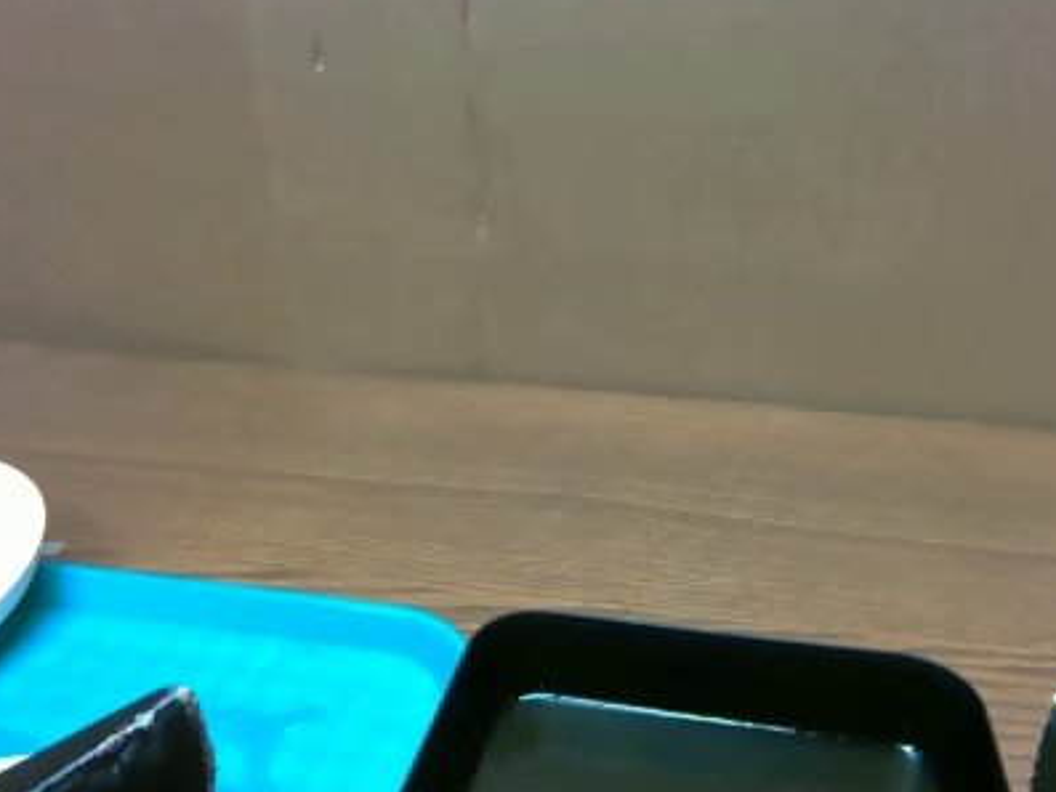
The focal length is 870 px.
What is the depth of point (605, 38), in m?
0.54
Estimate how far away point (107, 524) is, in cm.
46.3
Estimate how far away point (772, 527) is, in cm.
48.1
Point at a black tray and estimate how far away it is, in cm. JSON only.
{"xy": [817, 742], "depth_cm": 33.2}
